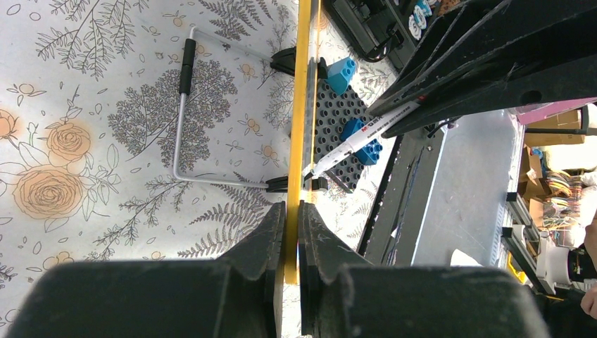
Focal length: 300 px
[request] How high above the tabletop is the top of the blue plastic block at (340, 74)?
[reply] Its top is 1.5 inches up.
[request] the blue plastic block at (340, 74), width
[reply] About 1.3 inches, judging by the image.
